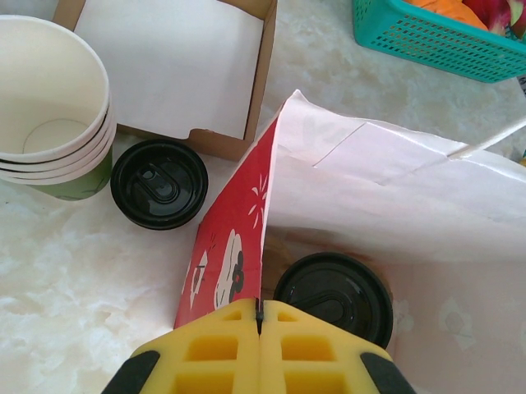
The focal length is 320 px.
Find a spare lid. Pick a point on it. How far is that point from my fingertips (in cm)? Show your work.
Where the fingertips would meet: at (260, 317), depth: about 9.4 cm
Spare lid: at (158, 183), depth: about 32.2 cm
Ahead = object depth - fingertip depth = 32.2 - 9.4 = 22.8 cm
Right of the fingertips: about -10.0 cm
Down from the fingertips: about -5.1 cm
Straight-line distance = sqrt(ahead^2 + right^2 + down^2) = sqrt(22.8^2 + (-10.0)^2 + (-5.1)^2) = 25.4 cm
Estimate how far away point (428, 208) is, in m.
0.18
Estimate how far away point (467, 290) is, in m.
0.27
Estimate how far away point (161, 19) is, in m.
0.38
